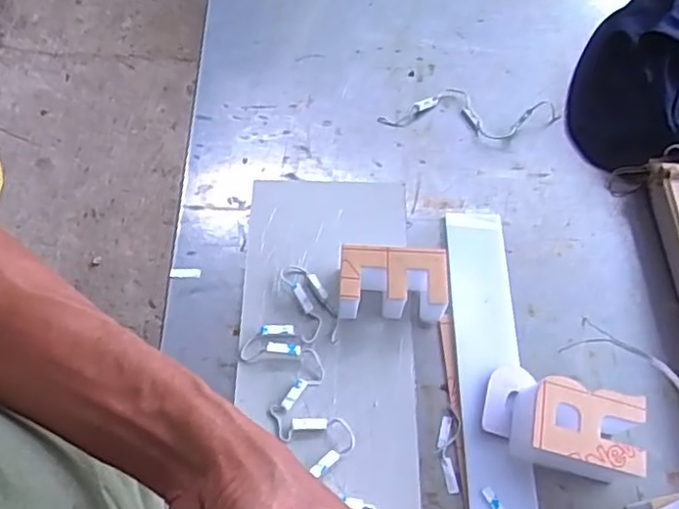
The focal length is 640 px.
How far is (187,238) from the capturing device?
0.549 meters

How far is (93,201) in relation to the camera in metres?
1.439

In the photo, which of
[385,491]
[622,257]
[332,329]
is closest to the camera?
[385,491]

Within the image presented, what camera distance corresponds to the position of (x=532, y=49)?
2.223ft

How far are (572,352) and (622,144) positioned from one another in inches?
8.42

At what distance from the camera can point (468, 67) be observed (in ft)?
2.168

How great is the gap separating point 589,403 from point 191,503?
29.5 cm

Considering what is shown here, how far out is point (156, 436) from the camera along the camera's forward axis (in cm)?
29.0

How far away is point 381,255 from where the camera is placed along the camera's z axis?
49.6cm

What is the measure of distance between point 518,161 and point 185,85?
1203mm

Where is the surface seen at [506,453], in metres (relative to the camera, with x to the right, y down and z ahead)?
(0.123, 0.147, 0.469)

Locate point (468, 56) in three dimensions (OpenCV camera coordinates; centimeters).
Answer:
(13.6, -20.9, 66.9)

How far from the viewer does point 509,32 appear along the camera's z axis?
69.3cm

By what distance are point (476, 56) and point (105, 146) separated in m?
1.098

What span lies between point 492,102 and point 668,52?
0.545 ft

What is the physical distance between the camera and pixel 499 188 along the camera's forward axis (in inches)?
23.29

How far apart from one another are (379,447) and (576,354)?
0.182 metres

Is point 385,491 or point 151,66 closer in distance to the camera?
point 385,491

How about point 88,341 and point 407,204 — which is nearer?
point 88,341

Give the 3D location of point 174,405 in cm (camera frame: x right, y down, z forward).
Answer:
(-7.5, 6.9, 29.1)

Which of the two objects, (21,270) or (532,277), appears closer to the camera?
(21,270)

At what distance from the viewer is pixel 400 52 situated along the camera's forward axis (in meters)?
0.660

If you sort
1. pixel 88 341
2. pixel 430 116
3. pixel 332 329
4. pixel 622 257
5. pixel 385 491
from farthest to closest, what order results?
pixel 430 116, pixel 622 257, pixel 332 329, pixel 385 491, pixel 88 341
